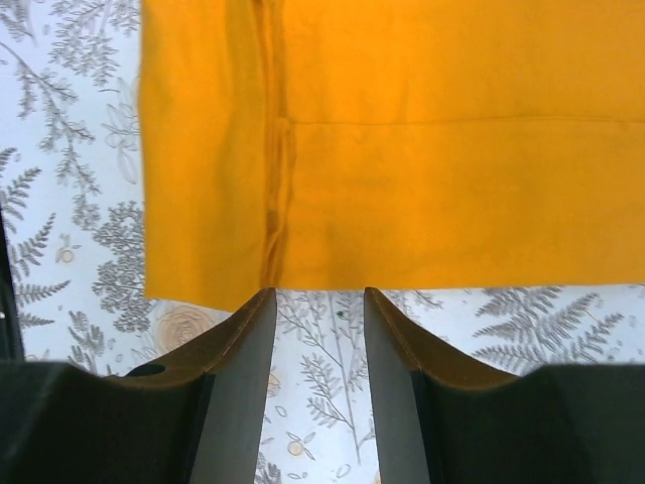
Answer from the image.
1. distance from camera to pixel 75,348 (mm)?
about 250 millimeters
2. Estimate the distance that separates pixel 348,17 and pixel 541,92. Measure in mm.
about 118 millimeters
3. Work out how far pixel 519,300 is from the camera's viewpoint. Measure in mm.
about 237 millimeters
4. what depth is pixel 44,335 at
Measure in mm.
about 251 millimeters
